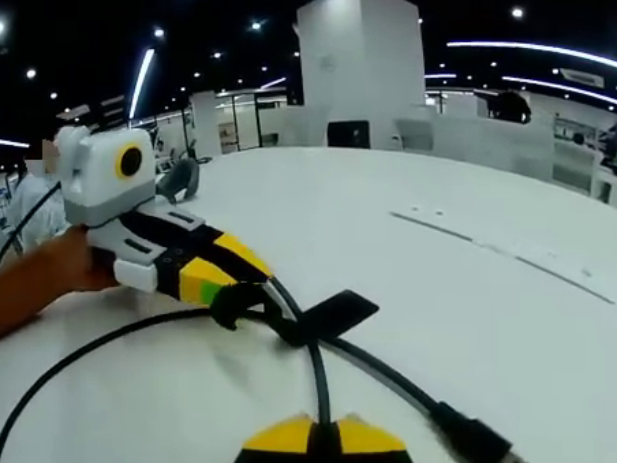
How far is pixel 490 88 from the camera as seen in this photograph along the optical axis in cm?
469.3

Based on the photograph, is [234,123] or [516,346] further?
[234,123]

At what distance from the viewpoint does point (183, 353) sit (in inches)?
6.43

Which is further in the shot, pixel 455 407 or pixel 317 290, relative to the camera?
pixel 317 290

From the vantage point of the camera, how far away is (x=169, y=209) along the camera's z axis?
0.720ft

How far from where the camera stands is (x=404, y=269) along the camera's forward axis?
236 millimetres

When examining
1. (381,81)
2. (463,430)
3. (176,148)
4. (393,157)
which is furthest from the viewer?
(176,148)

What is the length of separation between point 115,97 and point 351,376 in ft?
21.575

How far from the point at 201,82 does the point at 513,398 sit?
6997 millimetres

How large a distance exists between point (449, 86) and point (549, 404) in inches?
269.56

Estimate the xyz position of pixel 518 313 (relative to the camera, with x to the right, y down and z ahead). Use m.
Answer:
(0.153, 0.053, 0.162)

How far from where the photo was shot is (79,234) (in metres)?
0.171

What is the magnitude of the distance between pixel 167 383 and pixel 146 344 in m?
0.047

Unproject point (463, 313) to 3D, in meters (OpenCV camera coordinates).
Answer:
(0.107, 0.053, 0.172)

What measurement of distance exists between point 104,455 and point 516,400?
222mm

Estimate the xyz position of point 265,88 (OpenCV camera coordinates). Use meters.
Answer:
(-0.974, -3.276, 5.886)

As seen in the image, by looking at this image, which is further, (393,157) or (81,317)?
(393,157)

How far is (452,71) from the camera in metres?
5.030

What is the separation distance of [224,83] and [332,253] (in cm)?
673.9

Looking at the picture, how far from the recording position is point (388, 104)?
2.717 meters

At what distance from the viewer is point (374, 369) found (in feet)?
0.455

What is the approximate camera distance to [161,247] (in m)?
0.182

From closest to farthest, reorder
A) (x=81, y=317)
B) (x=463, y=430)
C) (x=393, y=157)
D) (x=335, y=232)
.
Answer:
(x=463, y=430), (x=81, y=317), (x=335, y=232), (x=393, y=157)
